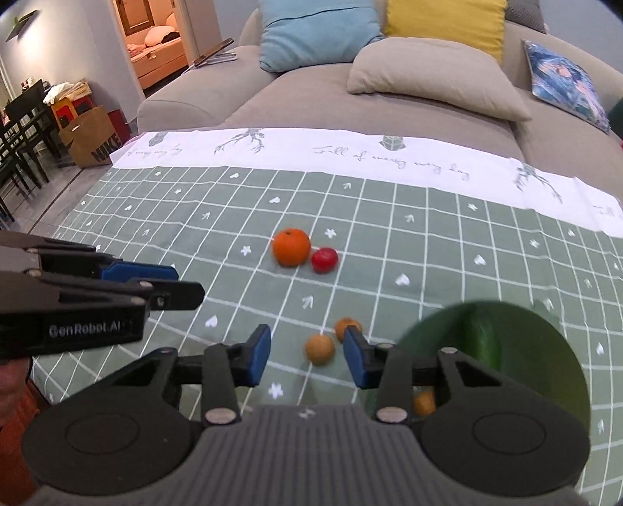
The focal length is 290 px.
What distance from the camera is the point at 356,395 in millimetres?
244

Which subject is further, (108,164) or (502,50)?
(108,164)

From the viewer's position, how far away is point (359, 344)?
0.376ft

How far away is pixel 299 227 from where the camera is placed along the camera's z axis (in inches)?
14.78

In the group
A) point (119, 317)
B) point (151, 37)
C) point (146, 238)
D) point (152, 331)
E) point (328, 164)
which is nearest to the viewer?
point (119, 317)

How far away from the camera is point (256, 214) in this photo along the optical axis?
40.1cm

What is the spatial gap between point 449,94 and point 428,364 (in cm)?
65.5

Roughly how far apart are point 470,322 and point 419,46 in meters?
0.782

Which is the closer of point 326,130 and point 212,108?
point 326,130

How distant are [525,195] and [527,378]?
326 mm

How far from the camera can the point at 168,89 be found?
693 millimetres

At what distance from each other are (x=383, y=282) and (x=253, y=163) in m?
0.318

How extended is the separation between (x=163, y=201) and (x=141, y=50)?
14.041ft

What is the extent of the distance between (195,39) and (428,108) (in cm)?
271.4

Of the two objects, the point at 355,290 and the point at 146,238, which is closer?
the point at 355,290

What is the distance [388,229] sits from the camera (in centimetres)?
35.9

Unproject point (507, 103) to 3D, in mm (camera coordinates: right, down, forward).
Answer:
(450, -359, 470)

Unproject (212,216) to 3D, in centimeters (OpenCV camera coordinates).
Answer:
(-14.1, -6.9, 41.2)

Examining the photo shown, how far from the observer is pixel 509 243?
322 mm

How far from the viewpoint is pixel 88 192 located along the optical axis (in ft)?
1.760

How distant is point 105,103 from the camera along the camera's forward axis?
1.606m

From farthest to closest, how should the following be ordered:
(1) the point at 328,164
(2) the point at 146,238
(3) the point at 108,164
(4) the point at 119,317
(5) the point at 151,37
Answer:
(5) the point at 151,37
(3) the point at 108,164
(1) the point at 328,164
(2) the point at 146,238
(4) the point at 119,317

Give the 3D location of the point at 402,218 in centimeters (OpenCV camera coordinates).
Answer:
(12.4, -5.9, 36.8)
